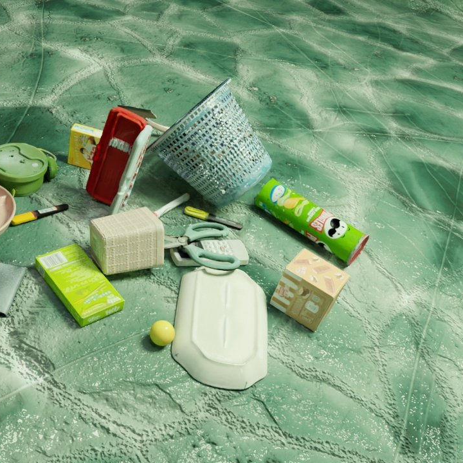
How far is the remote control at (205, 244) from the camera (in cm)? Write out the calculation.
Edges: (168, 253), (247, 251)
Physical size parallel to the image plane ≈ 15.1 cm
Apparent size = sqrt((247 - 168)^2 + (253 - 251)^2) = 79 px
Focal length ≈ 590 px
Distance from the camera = focal length * physical size / apparent size = 590 * 15.1 / 79 = 112.8 cm
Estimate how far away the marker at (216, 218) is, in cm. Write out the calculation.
Edges: (184, 209), (242, 228)
Physical size parallel to the image plane ≈ 12.5 cm
Apparent size = sqrt((242 - 184)^2 + (228 - 209)^2) = 61 px
Distance from the camera = focal length * physical size / apparent size = 590 * 12.5 / 61 = 120.9 cm
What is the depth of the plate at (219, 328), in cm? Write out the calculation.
Edges: (219, 270), (219, 387)
Physical size parallel to the image plane ≈ 19.9 cm
Apparent size = 387 - 270 = 117 px
Distance from the camera = focal length * physical size / apparent size = 590 * 19.9 / 117 = 100.4 cm
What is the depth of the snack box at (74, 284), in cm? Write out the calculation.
Edges: (53, 250), (104, 317)
Physical size parallel to the image plane ≈ 14.2 cm
Apparent size = sqrt((104 - 53)^2 + (317 - 250)^2) = 84 px
Distance from the camera = focal length * physical size / apparent size = 590 * 14.2 / 84 = 99.7 cm
